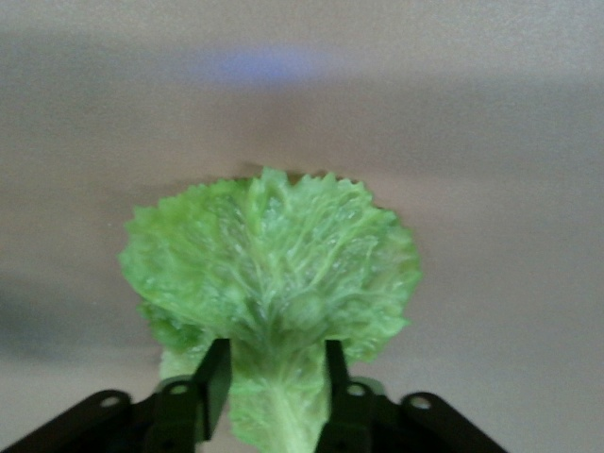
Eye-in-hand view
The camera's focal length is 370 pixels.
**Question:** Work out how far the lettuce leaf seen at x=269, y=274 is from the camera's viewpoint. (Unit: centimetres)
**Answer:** 13.5 cm.

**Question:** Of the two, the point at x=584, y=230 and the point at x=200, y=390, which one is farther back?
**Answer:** The point at x=584, y=230.

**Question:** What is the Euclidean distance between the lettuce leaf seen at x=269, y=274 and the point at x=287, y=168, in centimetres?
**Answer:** 3.9 cm.

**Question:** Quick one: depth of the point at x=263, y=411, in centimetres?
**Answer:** 15.3 cm.

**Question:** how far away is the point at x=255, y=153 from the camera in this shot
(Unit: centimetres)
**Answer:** 13.0 cm.

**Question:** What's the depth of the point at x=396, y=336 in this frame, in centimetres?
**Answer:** 17.3 cm.

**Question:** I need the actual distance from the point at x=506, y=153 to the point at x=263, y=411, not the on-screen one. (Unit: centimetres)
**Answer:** 14.0 cm.

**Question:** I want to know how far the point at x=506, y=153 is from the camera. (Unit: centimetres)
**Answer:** 13.2 cm.

